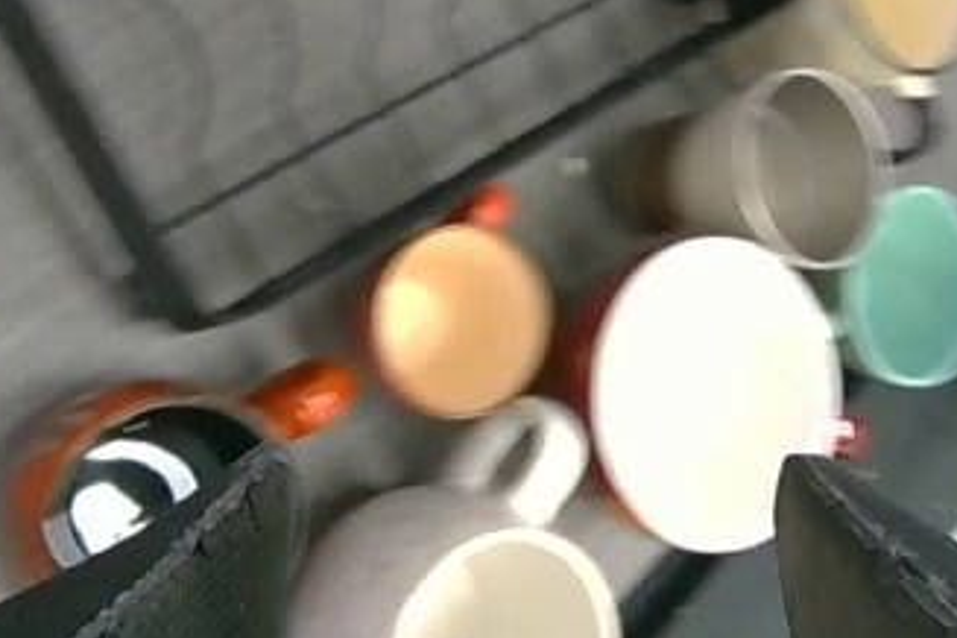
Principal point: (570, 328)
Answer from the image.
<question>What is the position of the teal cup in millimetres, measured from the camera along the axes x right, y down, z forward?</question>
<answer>(163, -13, 544)</answer>
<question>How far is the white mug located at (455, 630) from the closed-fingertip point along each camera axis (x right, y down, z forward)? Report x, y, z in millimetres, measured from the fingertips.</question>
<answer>(-39, 92, 271)</answer>
